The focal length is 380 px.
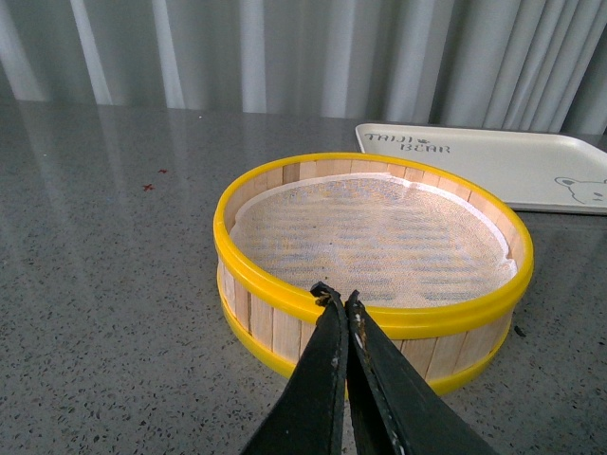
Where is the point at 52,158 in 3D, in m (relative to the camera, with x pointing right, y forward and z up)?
(-0.331, 0.495, 0.098)

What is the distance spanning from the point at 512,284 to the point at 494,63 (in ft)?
1.956

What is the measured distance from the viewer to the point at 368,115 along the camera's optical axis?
2.455ft

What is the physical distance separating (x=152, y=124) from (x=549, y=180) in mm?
619

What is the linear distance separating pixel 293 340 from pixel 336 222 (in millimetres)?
147

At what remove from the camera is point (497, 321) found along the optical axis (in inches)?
8.35

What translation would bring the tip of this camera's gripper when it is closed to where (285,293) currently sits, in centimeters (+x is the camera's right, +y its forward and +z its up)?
(-1.8, 9.6, -1.0)

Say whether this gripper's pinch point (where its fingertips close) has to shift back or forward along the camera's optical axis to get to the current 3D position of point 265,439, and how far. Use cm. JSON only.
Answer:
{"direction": "back", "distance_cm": 4.4}

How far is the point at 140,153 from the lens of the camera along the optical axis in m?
0.525

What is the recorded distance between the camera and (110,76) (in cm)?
69.1

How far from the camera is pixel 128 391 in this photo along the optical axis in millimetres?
215

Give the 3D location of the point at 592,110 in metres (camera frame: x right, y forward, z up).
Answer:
(0.548, 0.711, 0.233)

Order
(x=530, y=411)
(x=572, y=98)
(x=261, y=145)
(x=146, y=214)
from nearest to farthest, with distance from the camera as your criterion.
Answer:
(x=530, y=411) < (x=146, y=214) < (x=261, y=145) < (x=572, y=98)

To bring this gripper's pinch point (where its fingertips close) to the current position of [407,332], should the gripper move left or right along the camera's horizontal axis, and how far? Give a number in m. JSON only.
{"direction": "right", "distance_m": 0.042}

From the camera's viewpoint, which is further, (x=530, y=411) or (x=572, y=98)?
(x=572, y=98)

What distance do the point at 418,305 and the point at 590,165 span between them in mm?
512

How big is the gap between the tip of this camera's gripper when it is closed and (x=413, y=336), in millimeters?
103

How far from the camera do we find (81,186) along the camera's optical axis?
1.417 ft

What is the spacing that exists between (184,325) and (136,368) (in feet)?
0.136

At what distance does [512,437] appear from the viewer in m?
0.204

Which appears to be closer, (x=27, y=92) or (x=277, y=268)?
(x=277, y=268)

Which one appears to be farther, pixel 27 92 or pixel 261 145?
pixel 27 92

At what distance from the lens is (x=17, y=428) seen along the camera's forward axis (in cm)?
19.5

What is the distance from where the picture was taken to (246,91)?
71.1 cm

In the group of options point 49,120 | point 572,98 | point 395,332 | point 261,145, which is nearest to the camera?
point 395,332

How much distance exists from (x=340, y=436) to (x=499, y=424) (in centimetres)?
19.9

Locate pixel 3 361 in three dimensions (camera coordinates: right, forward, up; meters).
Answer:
(-0.183, 0.229, -0.078)
